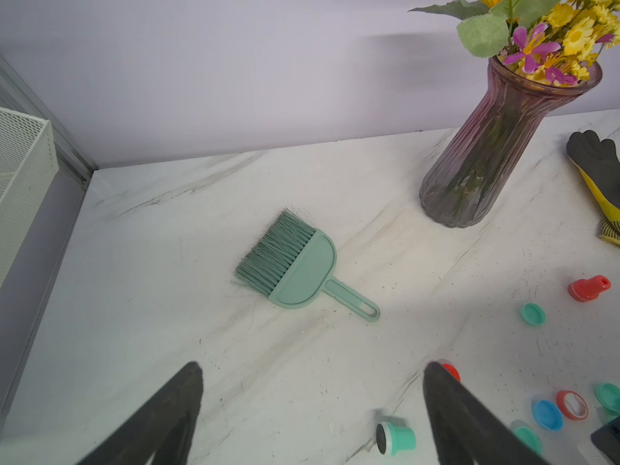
Q: Hand placement for shoving the green stamp located at <395, 438> away from the gripper: right or left side of it, from the camera's view?
A: Left
Q: Holding the gripper still, which way must the green stamp located at <395, 438> be shifted, left or right as the camera sees it, to end up at the gripper?
A: Left
